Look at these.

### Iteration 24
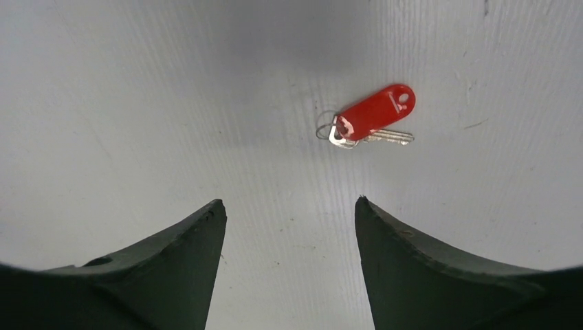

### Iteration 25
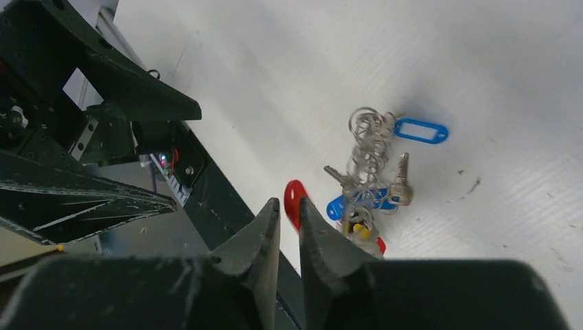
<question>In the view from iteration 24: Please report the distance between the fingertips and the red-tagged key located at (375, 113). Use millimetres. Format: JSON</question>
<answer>{"estimate_mm": 74}</answer>
